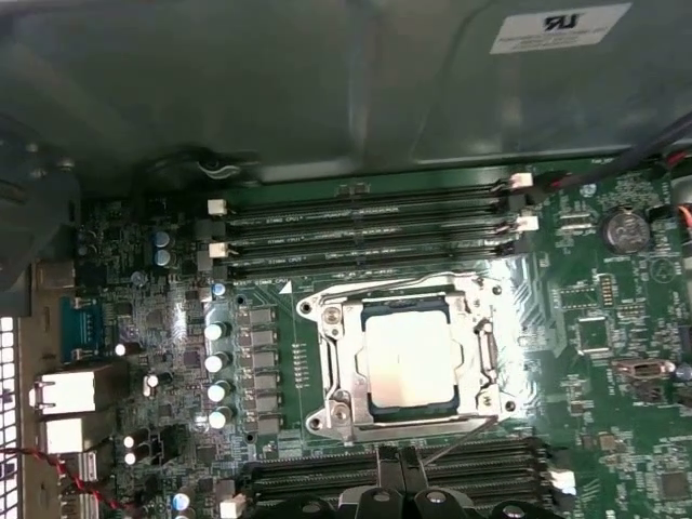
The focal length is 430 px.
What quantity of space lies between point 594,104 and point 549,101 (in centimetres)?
2.1

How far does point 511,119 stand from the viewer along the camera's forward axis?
0.17m

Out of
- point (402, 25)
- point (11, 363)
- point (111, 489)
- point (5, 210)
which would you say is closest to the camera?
point (402, 25)

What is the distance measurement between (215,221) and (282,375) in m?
0.08

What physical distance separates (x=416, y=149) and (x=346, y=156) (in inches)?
1.27

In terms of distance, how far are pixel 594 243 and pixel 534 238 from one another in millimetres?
30

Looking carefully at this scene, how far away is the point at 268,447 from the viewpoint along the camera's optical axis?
0.20 m

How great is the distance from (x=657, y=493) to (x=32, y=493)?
28.0cm

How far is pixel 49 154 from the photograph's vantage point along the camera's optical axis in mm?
153

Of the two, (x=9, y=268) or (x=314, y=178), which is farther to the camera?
(x=314, y=178)

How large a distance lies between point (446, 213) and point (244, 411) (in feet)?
0.45

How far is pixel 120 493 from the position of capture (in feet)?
0.67

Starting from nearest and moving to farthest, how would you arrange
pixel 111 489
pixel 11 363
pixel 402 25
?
pixel 402 25 → pixel 11 363 → pixel 111 489

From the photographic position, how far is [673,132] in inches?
5.60

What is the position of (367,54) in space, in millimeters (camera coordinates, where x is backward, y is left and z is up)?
(-118, -6, 58)

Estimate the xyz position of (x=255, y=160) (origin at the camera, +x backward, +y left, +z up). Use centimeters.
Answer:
(-19.6, 4.2, 4.8)

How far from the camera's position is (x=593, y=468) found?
20.3cm

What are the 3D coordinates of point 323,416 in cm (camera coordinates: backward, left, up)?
(-20.5, 1.1, -7.3)

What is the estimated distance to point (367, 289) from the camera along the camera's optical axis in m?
0.21

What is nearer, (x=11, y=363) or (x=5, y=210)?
(x=5, y=210)

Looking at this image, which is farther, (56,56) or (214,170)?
(214,170)

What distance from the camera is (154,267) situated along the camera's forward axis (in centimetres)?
21.3

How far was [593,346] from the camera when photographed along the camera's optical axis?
0.685ft
